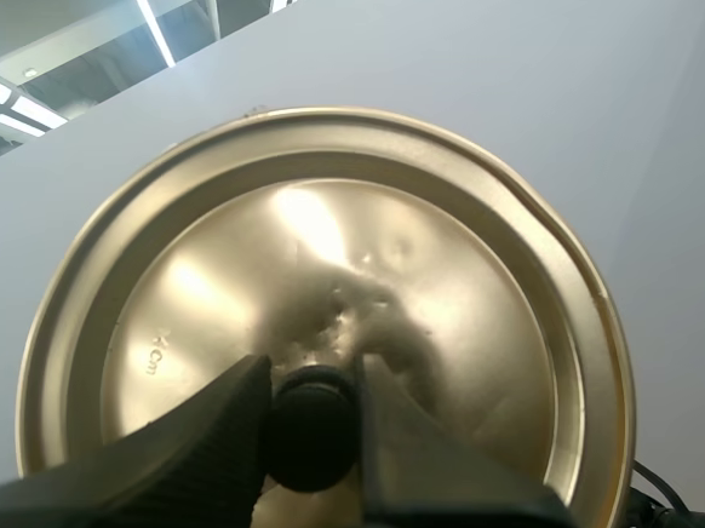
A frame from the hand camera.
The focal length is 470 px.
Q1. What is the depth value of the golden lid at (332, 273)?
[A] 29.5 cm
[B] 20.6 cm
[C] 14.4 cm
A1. [C] 14.4 cm

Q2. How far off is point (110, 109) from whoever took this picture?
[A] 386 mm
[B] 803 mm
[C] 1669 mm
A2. [A] 386 mm

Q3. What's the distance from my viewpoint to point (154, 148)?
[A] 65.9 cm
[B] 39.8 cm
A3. [B] 39.8 cm

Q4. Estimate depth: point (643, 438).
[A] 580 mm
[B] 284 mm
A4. [A] 580 mm

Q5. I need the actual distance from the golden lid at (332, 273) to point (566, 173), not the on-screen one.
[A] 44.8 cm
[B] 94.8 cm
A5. [A] 44.8 cm

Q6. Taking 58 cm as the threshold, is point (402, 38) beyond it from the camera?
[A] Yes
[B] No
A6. [B] No

